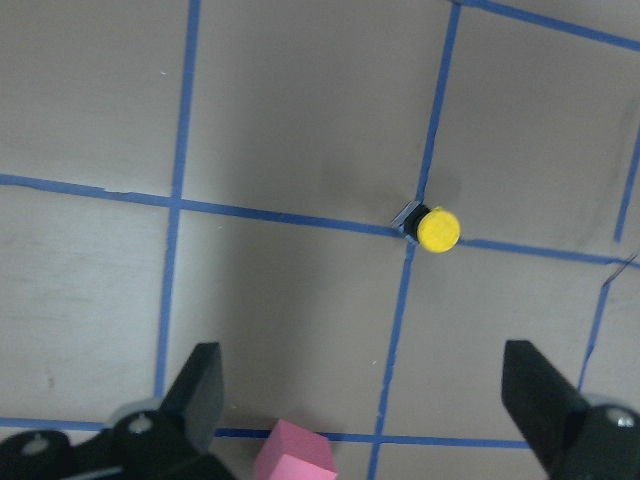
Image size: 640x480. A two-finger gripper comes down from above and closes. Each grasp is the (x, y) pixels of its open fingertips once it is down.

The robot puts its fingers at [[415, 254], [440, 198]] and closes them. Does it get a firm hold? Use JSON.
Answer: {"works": true}

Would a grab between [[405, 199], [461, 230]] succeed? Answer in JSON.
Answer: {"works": true}

